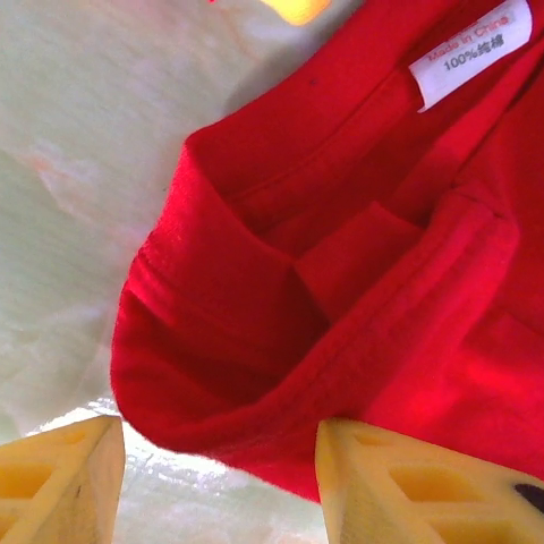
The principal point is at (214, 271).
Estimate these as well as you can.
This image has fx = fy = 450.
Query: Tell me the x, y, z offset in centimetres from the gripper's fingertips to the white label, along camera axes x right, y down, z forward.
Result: (6.1, -8.1, -0.1)
